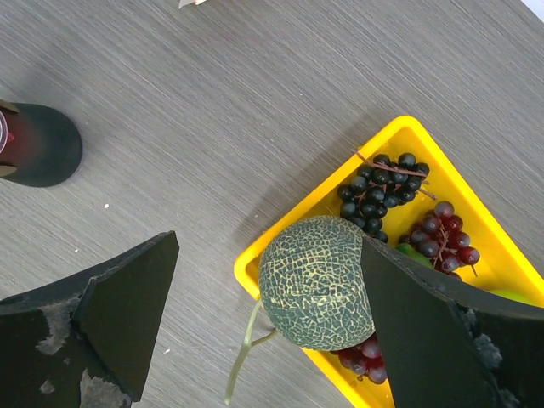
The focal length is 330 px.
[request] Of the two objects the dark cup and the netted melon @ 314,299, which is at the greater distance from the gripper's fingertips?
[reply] dark cup
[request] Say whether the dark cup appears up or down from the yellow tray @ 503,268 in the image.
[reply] up
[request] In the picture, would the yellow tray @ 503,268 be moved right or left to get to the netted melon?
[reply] left
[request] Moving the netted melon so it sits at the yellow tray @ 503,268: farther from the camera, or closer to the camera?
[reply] farther
